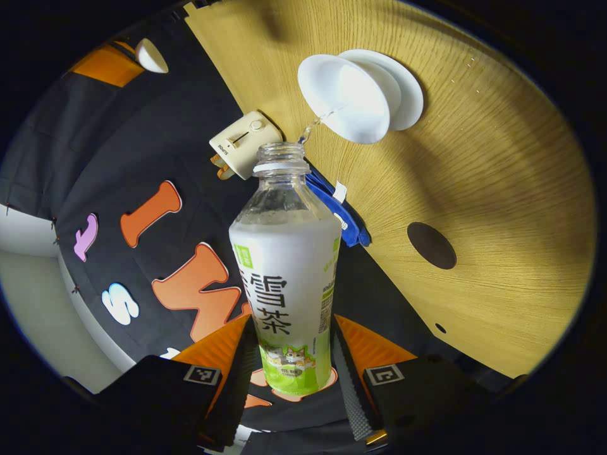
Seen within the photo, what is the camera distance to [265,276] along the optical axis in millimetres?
86

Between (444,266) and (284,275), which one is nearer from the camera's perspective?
(284,275)

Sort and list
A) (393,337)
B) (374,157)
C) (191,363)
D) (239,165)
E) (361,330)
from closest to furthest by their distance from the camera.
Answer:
(191,363), (361,330), (374,157), (239,165), (393,337)

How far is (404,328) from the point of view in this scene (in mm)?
521

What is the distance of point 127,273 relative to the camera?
1.771ft

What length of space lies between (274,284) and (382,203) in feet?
0.847

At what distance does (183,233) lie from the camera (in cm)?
55.7

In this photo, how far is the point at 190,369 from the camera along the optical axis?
0.058 m

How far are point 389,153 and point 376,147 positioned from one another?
1.8 centimetres

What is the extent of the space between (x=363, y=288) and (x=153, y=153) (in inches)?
31.79

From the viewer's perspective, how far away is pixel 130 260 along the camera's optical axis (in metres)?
0.542

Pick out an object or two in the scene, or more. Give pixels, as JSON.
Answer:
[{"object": "teacup", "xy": [343, 98]}, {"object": "wooden table", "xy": [488, 190]}, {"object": "white saucer", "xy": [404, 95]}]

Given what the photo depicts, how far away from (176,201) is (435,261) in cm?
70.3

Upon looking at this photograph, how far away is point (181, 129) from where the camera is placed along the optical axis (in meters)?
0.481

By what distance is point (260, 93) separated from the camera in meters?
0.309

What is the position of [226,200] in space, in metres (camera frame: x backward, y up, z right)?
(-0.588, 0.096, -0.239)

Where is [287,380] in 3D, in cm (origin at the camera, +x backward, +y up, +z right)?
(-10.5, -12.5, -0.9)

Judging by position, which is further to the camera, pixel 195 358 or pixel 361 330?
pixel 361 330
